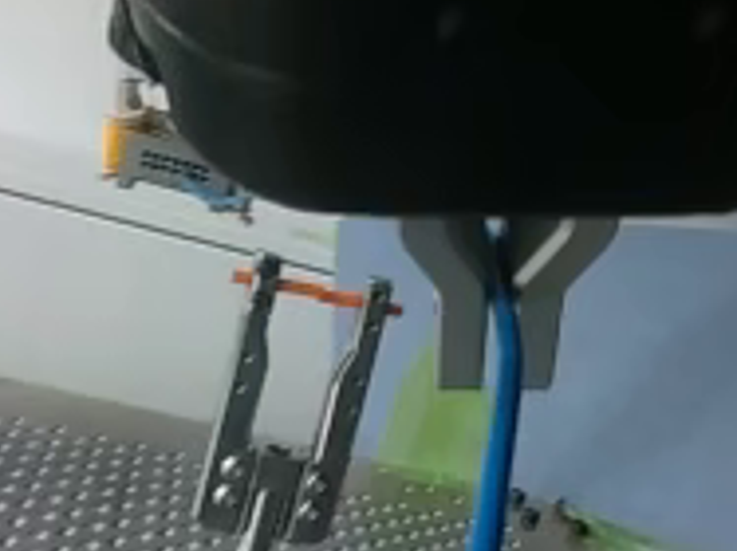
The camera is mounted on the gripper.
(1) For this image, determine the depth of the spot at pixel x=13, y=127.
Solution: The depth is 131.3 cm.
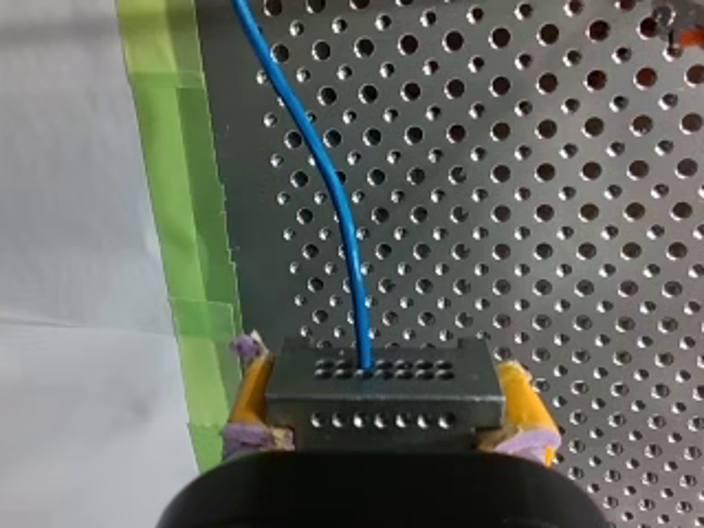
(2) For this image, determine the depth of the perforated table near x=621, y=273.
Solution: The depth is 31.7 cm.
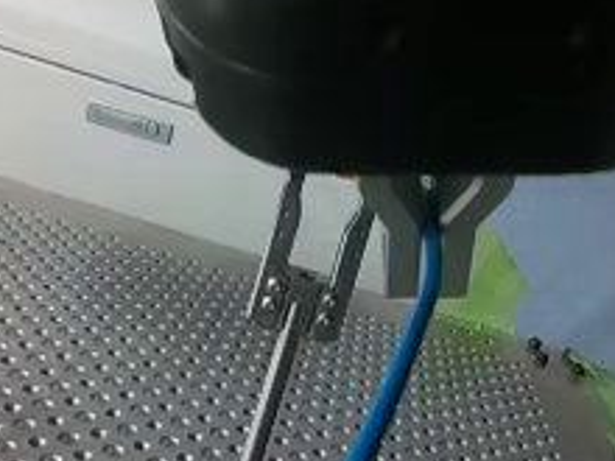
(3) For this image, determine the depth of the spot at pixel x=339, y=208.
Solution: The depth is 114.0 cm.
